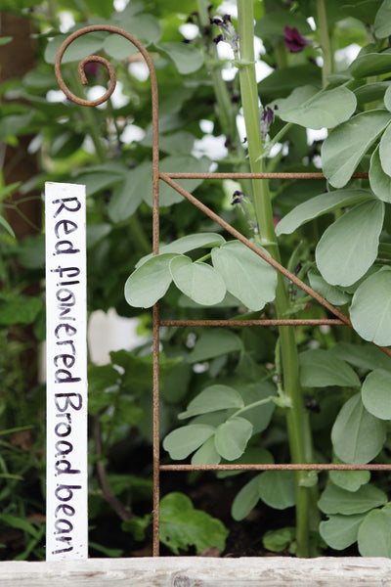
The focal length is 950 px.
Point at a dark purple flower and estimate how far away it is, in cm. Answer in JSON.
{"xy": [226, 31], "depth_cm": 66.7}
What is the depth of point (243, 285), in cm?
62.0
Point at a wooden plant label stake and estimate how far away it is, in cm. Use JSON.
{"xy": [65, 374], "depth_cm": 63.2}
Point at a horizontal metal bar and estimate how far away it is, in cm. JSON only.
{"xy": [254, 175], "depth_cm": 65.1}
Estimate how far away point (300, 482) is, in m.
0.704
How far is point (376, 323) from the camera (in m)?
0.608
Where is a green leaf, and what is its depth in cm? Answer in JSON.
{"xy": [321, 207], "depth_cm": 64.5}
